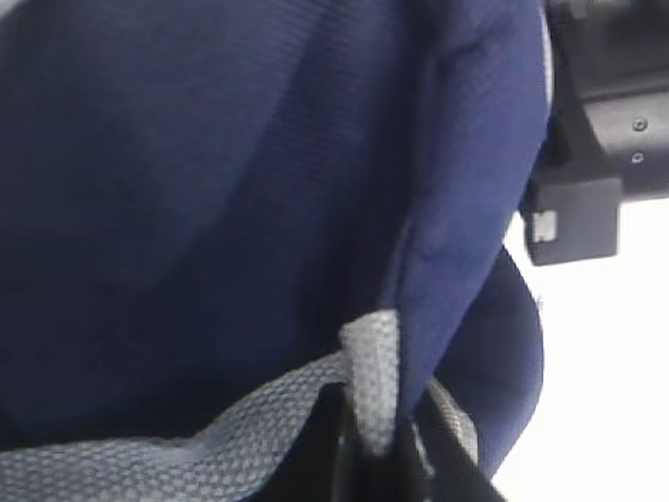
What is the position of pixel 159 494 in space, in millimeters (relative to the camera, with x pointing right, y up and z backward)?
(-29, -41, -119)

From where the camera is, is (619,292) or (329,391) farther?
(619,292)

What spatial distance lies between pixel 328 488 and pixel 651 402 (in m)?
0.47

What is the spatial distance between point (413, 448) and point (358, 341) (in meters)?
0.02

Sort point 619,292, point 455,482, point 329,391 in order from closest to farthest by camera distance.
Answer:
1. point 455,482
2. point 329,391
3. point 619,292

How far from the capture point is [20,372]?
5.28 inches

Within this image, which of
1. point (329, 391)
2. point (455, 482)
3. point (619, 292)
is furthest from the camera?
point (619, 292)

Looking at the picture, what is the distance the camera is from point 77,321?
136 millimetres

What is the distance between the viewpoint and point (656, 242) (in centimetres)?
55.2

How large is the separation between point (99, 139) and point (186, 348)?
4.4 cm

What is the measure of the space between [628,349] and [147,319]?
0.43m

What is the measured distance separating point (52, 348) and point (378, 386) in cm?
6.7

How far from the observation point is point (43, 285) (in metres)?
0.13

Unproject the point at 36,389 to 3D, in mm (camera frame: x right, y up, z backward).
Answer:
(-56, -26, -135)

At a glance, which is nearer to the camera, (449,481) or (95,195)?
(449,481)

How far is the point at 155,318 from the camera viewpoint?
0.14 meters

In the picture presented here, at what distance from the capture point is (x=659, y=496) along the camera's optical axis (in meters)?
0.47

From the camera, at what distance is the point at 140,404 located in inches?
5.49

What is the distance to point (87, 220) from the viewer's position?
13.2 centimetres

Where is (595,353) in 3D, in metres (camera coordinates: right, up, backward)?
(0.176, -0.070, -0.470)

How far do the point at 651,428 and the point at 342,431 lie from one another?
458 millimetres

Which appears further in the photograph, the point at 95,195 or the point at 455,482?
the point at 95,195

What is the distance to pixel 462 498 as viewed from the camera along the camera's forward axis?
0.08 m
